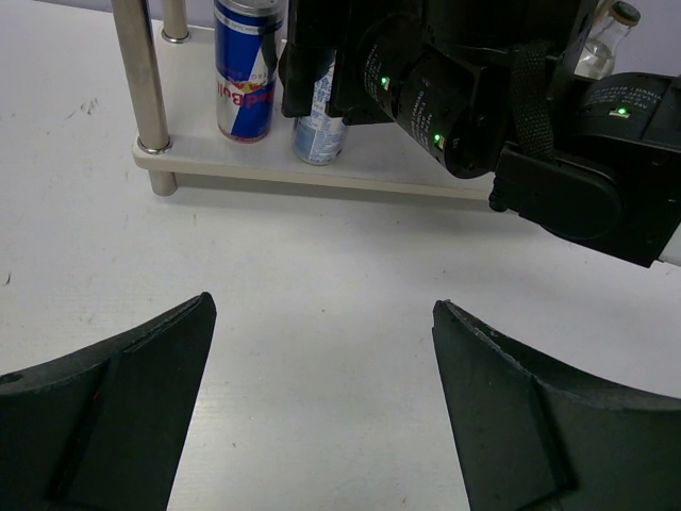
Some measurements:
Relative to the TCP, is the can at (247, 23) off to the right? Format: JSON
Answer: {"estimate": false}
Along the approach vector, what's the offset from the TCP to the can at (247, 23)? I need it in millimetres. Format: JSON
Answer: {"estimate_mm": 242}
